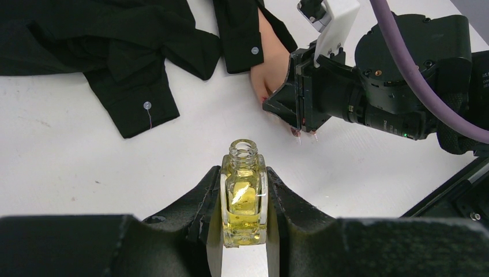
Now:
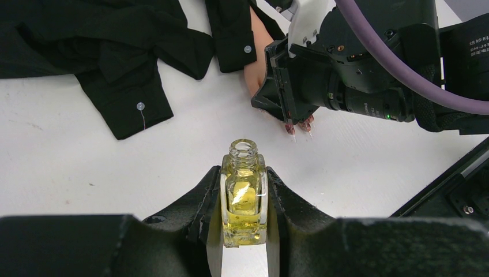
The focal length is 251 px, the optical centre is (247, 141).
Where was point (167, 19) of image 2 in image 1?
[175, 20]
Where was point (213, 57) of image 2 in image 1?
[220, 58]
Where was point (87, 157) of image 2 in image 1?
[94, 155]
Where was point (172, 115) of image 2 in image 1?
[178, 115]
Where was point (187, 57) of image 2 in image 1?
[194, 58]
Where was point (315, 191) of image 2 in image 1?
[320, 194]
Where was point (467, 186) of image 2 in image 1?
[475, 192]
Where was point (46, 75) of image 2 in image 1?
[55, 73]
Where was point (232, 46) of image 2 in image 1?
[239, 47]
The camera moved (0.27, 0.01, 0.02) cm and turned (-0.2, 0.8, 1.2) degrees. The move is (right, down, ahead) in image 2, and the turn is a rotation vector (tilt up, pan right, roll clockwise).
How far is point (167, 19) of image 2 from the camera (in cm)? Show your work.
Match in image 1: (175, 20)
Lens distortion: small
Without the rotation = (175, 20) rotated by (0.2, -0.8, -1.2) degrees = (169, 20)
Parallax in x = 169 - 167 = 2 px, too small to triangulate
Estimated depth ≈ 38.1 cm
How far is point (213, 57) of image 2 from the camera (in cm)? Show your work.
Match in image 1: (220, 58)
Lens distortion: small
Without the rotation = (220, 58) rotated by (0.2, -0.8, -1.2) degrees = (215, 58)
Parallax in x = 215 - 213 = 2 px, too small to triangulate
Estimated depth ≈ 42.6 cm
